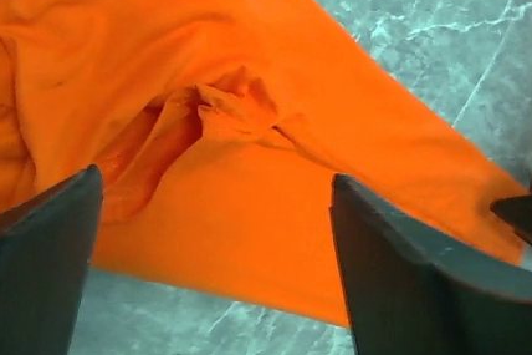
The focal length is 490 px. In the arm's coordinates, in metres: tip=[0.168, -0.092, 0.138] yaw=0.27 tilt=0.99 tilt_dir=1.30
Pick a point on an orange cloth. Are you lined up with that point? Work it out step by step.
Orange cloth: pixel (85, 19)
Where the gripper would land if lowered straight down: (89, 148)
Offset right in the picture ≈ 0.005 m
Offset up in the picture ≈ 0.062 m
Picture right, in the arm's axes = (cos(yaw), sin(yaw)) = (cos(0.27), sin(0.27)) = (0.964, 0.267)
Picture up, in the arm's axes = (-sin(yaw), cos(yaw)) = (-0.267, 0.964)
Move = offset right × picture right + offset up × picture up = 0.005 × (0.964, 0.267) + 0.062 × (-0.267, 0.964) = (-0.012, 0.061) m
Target = tip + move = (0.168, -0.092) + (-0.012, 0.061) = (0.156, -0.031) m
Length of the move = √((-0.012)² + 0.061²) = 0.062 m
Lined up (within 0.02 m)? 0.062 ≥ 0.02, so no
